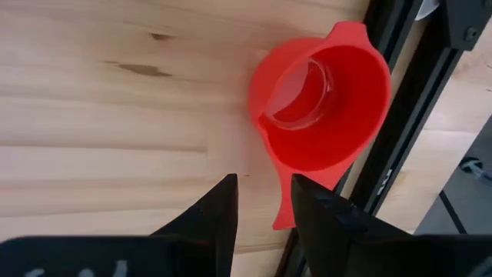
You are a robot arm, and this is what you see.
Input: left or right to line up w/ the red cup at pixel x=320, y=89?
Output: Right
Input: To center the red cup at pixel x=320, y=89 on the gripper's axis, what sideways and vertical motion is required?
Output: Right 42 mm, then up 28 mm
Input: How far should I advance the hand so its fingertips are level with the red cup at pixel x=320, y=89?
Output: About 78 mm
